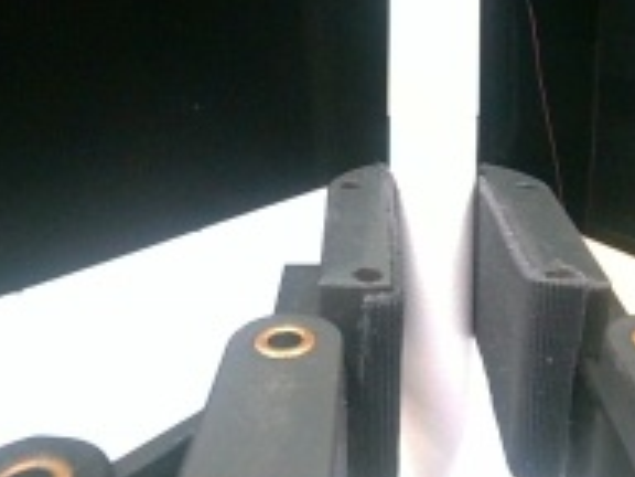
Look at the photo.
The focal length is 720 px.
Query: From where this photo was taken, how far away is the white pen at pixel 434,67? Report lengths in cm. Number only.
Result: 9.6
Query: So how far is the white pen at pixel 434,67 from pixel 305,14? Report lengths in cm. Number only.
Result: 121.0
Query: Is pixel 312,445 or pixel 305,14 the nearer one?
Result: pixel 312,445
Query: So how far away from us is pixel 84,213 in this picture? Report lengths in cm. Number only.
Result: 116.3
